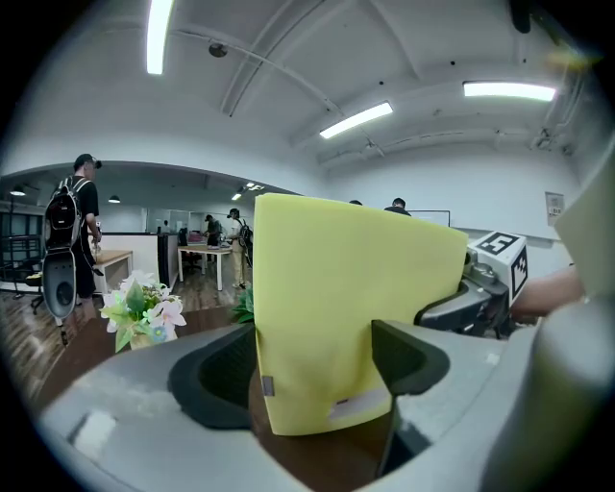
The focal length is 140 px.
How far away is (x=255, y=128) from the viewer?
233.7 cm

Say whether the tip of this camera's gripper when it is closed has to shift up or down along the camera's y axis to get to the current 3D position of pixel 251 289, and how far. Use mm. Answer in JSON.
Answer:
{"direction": "down", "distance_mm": 91}

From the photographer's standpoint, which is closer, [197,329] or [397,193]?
[197,329]

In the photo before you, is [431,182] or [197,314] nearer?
[197,314]

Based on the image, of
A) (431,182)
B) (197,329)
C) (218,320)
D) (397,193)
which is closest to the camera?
(197,329)

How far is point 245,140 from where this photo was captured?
2.279 meters

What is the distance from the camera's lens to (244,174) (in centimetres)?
238.9

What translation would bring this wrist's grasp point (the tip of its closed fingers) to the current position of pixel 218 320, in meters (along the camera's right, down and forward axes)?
(-0.329, 0.186, 0.309)

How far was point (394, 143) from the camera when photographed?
210.1 cm

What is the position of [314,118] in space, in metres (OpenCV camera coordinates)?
(0.046, -2.541, 2.216)

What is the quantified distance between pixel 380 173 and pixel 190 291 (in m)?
4.319

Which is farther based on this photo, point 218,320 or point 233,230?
point 233,230

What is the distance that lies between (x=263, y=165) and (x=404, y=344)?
3263 millimetres

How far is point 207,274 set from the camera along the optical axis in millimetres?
3107

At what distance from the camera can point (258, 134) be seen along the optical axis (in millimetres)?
2417

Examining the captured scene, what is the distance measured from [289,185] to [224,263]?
2994mm

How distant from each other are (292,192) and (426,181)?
9.035ft

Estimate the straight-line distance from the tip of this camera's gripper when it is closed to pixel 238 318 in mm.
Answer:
471

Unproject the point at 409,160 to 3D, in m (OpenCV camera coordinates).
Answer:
(1.903, -1.757, 2.250)

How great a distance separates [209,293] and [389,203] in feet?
12.279

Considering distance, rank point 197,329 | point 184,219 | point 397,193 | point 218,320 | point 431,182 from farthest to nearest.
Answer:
point 184,219 → point 397,193 → point 431,182 → point 218,320 → point 197,329

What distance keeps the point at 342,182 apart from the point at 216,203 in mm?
4487

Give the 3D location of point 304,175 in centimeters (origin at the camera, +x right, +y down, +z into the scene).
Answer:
(-19.7, -182.5, 327.0)

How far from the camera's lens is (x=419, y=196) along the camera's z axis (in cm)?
219.7

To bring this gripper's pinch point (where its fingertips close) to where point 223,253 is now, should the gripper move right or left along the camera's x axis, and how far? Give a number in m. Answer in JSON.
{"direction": "left", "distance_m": 1.573}

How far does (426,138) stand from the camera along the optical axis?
179.7 centimetres

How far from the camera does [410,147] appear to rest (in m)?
2.171
